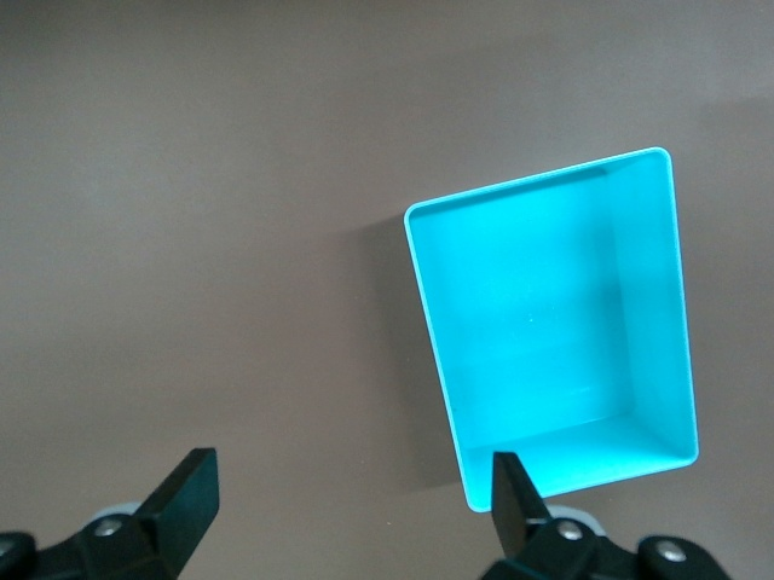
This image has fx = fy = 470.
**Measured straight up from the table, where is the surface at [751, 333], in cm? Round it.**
0 centimeters

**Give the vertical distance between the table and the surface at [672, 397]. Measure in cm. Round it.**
8 centimeters

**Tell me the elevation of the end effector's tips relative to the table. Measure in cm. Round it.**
37 centimeters

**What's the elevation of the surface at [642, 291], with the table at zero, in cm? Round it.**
4 centimeters

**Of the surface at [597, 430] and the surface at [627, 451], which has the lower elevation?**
the surface at [597, 430]

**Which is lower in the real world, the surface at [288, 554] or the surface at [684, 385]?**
the surface at [288, 554]

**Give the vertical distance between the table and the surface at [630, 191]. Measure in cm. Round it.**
4 centimeters

